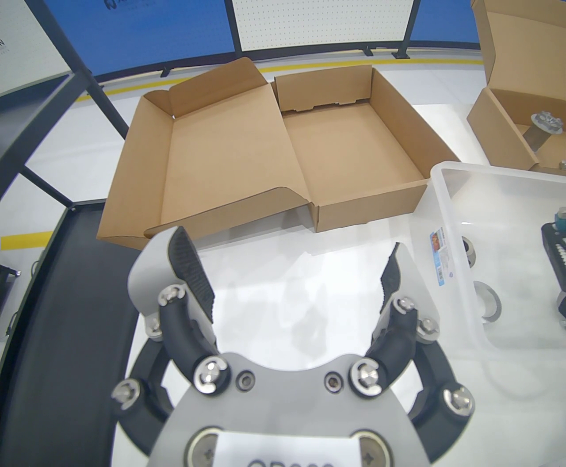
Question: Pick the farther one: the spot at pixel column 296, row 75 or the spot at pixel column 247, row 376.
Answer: spot at pixel column 296, row 75

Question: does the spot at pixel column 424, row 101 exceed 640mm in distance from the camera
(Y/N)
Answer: Y.

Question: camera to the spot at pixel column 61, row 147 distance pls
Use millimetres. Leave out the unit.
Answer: 1142

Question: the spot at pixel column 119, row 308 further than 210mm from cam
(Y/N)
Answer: Y.

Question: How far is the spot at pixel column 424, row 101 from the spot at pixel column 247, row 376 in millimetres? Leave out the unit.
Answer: 1715

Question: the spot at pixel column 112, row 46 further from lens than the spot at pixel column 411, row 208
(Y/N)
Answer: Y.

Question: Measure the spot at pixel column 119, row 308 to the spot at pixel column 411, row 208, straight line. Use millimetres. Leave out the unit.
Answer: 431

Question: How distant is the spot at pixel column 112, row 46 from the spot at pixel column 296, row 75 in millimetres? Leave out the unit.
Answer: 1678

